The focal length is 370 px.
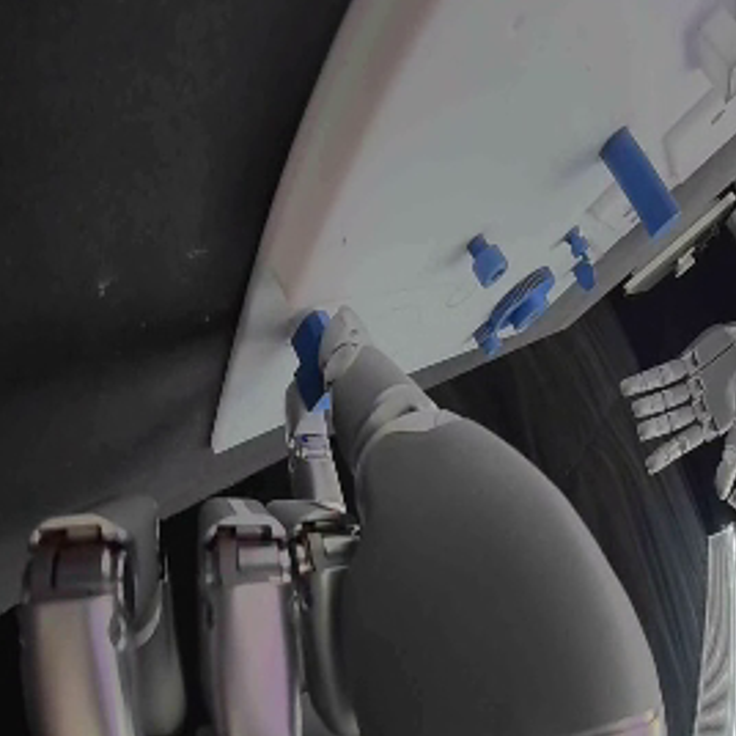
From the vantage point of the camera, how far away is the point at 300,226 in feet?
0.328

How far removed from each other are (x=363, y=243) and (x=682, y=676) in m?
2.150

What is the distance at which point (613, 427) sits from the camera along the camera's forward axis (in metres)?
1.538

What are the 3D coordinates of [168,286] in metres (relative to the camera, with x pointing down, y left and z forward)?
(-0.022, 0.061, 0.106)

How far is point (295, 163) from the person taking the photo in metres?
0.095

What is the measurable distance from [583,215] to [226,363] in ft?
0.767

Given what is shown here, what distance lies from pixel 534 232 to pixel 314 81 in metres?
0.147

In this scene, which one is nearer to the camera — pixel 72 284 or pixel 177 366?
pixel 72 284

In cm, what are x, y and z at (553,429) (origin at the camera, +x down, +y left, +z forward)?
(15.1, -63.3, 116.2)

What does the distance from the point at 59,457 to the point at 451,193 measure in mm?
167

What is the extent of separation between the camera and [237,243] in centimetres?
11.2

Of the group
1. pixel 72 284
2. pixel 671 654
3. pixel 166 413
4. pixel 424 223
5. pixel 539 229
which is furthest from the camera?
pixel 671 654

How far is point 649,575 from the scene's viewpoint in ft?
4.019

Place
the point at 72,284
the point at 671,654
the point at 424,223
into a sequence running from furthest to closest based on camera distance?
1. the point at 671,654
2. the point at 424,223
3. the point at 72,284

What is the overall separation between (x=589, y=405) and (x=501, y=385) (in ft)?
2.195

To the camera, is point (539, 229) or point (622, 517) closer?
point (539, 229)

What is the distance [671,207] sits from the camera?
0.117 meters

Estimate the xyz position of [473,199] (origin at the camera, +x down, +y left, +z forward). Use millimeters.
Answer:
(-48, -36, 124)

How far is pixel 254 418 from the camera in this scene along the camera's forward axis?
0.193 m

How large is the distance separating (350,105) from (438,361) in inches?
10.65

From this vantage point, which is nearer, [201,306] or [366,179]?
[366,179]

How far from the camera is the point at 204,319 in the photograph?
0.419 feet

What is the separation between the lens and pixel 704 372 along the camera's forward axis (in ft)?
0.919
